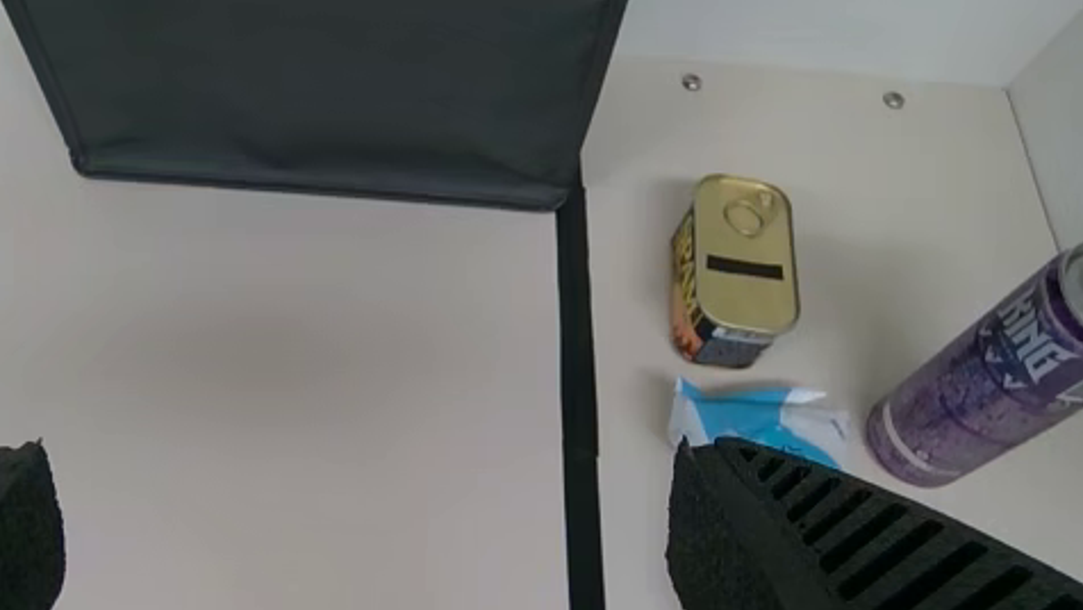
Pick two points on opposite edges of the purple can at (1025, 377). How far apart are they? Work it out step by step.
Physical size ≈ 5.7 cm
Edge pixels: (987, 310), (1053, 424)
Apparent size = sqrt((1053 - 987)^2 + (424 - 310)^2) = 132 px
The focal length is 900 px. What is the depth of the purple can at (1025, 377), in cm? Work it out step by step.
Depth = focal length * physical size / apparent size = 900 * 5.7 / 132 = 38.9 cm
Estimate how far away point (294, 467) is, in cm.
45.7
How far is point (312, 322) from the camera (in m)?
0.494
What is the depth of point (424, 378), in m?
0.485
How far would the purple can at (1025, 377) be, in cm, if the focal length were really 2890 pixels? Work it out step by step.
Depth = focal length * physical size / apparent size = 2890 * 5.7 / 132 = 124.8 cm
